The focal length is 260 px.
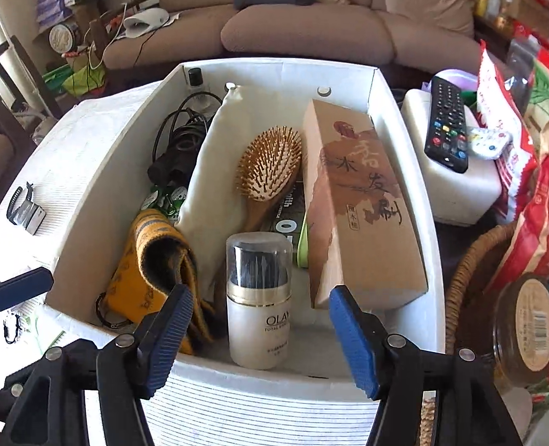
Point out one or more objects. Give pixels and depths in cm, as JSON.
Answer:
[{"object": "remote", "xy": [447, 124], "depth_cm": 22.0}, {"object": "orange cloth", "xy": [152, 263], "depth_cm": 17.1}, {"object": "white box", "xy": [436, 271], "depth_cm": 16.4}, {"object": "wicker basket", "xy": [468, 280], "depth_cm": 18.1}, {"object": "white Olay bottle", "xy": [259, 305], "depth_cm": 16.6}, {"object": "wooden hairbrush", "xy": [268, 166], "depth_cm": 26.7}]

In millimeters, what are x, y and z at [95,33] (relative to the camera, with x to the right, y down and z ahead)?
(-827, -906, 758)

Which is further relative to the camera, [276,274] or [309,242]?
[309,242]

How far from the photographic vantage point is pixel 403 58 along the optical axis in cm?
72.4

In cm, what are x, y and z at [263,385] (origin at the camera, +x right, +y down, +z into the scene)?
(-0.5, 9.4, 12.8)

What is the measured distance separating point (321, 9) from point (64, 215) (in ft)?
3.765

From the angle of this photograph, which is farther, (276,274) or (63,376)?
(276,274)

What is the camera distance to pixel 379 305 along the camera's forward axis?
0.616 ft

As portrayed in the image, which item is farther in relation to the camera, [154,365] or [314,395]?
[314,395]

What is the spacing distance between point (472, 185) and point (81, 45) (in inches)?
77.47

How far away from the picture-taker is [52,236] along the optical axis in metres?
0.310

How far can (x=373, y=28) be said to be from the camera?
2.381ft

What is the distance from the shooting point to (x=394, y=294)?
0.166 meters

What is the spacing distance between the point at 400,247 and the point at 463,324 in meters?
0.122

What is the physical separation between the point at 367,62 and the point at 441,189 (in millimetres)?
768

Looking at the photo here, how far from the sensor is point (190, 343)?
19.0 cm

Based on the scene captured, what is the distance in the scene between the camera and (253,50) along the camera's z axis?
0.800 meters

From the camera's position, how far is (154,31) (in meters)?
0.803
